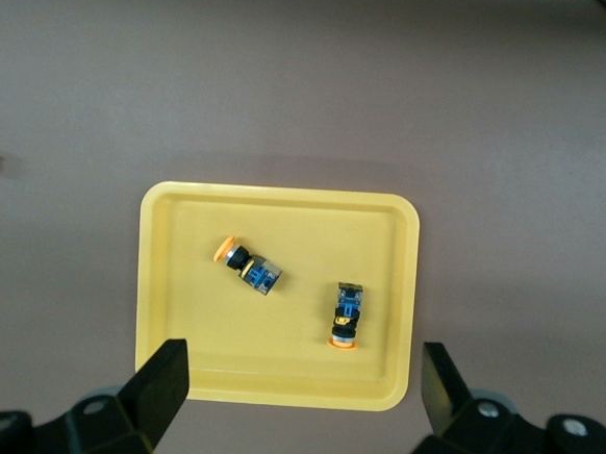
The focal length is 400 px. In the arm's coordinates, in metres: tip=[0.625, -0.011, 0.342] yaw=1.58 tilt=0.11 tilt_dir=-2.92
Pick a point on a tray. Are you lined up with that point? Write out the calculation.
Tray: at (257, 347)
Where the gripper would land: (331, 250)
Offset right in the image ≈ -0.096 m
Offset up in the image ≈ -0.122 m
Image right, in the arm's axes = (cos(yaw), sin(yaw)) = (cos(1.58), sin(1.58)) = (-0.009, 1.000)
Image up, in the arm's axes = (-sin(yaw), cos(yaw)) = (-1.000, -0.009)
Move = offset right × image right + offset up × image up = -0.096 × (-0.009, 1.000) + (-0.122) × (-1.000, -0.009) = (0.123, -0.095) m
Target = tip + move = (0.625, -0.011) + (0.123, -0.095) = (0.748, -0.106) m
Length of the move = √(0.123² + (-0.095)²) = 0.155 m
Lined up (within 0.02 m)? 0.155 ≥ 0.02, so no
